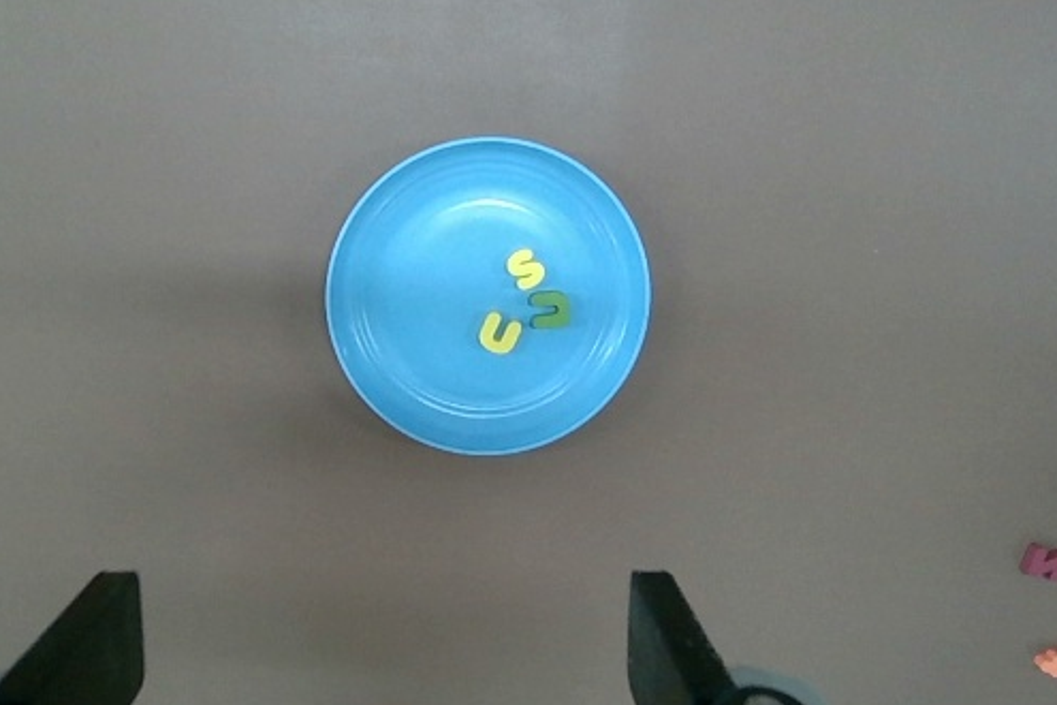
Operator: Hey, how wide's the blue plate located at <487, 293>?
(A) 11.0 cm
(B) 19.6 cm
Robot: B
